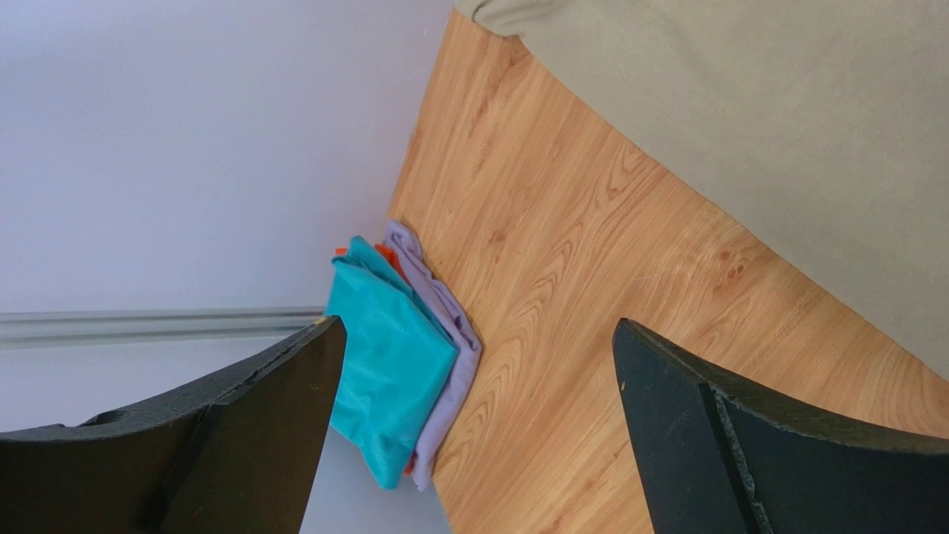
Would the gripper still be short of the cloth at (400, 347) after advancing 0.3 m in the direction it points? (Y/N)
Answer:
N.
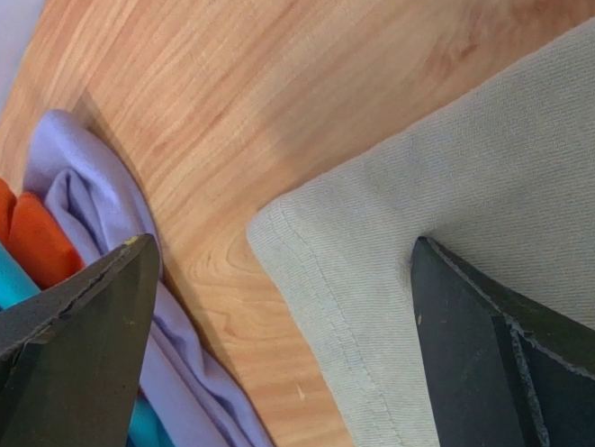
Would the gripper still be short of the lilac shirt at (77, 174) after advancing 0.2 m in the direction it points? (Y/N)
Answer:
N.
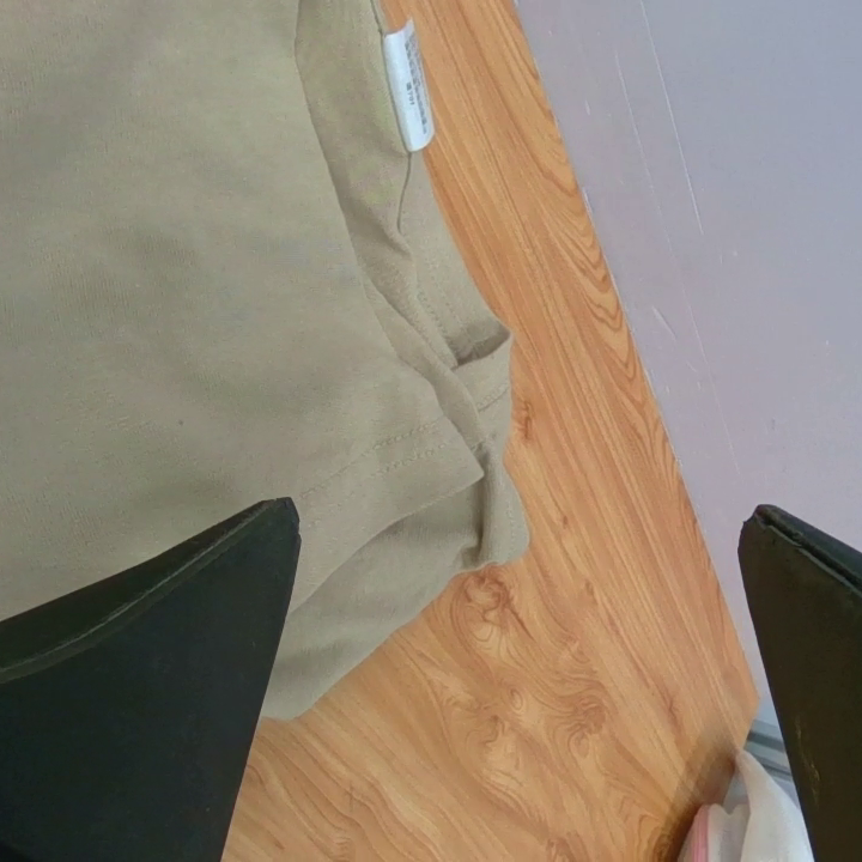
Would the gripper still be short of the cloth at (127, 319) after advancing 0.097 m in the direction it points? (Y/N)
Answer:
N.
